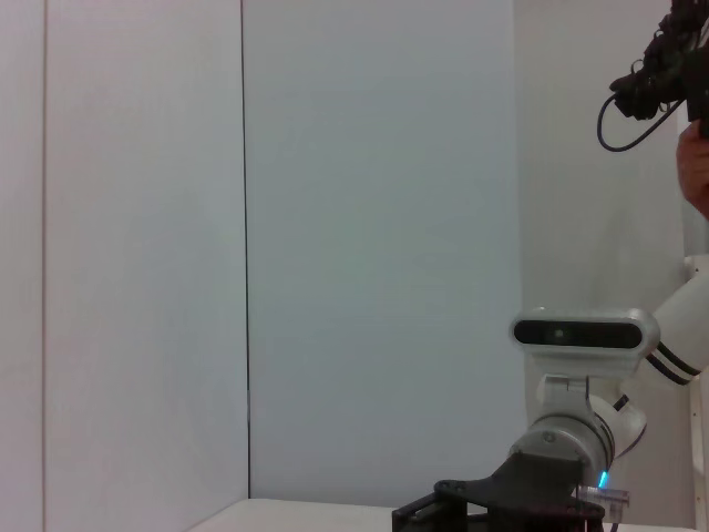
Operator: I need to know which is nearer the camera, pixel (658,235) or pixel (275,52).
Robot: Pixel (275,52), it seems.
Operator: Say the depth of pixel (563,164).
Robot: Around 1836 mm.
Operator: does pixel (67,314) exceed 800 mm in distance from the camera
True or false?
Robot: false
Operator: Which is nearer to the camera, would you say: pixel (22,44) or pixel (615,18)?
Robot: Pixel (22,44) is the nearer one.
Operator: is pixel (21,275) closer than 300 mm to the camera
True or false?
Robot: false
